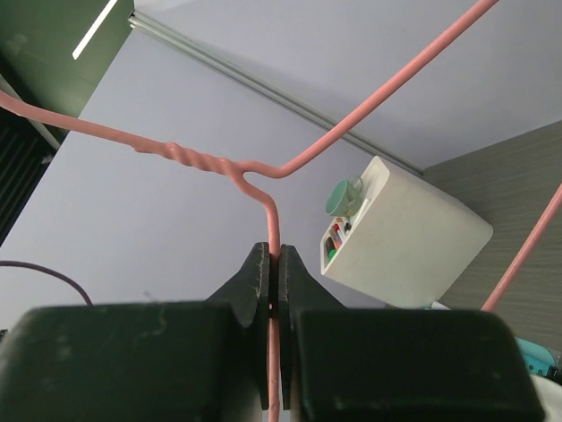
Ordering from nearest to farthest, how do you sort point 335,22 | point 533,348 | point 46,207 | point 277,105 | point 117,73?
point 533,348, point 335,22, point 46,207, point 117,73, point 277,105

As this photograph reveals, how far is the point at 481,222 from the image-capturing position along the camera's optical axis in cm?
74.9

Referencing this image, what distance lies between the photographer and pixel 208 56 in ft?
3.065

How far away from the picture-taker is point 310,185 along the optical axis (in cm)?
100.1

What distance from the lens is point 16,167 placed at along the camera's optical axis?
109.75 inches

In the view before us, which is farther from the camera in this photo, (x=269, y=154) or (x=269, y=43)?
(x=269, y=154)

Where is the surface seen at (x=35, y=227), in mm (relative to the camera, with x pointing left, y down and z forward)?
(548, 36, 777)

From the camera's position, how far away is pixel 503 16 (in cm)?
56.8

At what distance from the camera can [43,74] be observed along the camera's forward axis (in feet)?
7.275

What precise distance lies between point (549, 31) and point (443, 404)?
2.462ft

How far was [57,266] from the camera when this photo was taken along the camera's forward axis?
2.555 ft

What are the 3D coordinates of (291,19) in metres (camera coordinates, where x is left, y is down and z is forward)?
(-0.022, -0.406, 0.735)

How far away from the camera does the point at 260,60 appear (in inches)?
35.29

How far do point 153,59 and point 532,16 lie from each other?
0.825 m

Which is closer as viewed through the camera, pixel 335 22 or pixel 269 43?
pixel 335 22

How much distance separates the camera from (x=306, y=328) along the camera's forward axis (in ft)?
0.107

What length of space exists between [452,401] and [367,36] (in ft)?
2.586

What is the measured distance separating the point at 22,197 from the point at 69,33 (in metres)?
1.524

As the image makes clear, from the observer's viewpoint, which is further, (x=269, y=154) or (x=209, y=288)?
(x=269, y=154)

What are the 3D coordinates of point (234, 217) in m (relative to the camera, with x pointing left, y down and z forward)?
(0.123, 0.016, 0.920)

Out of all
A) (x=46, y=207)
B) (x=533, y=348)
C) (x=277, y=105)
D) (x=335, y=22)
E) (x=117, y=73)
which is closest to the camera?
(x=533, y=348)

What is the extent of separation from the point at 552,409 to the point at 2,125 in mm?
3228

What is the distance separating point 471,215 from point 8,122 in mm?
3057
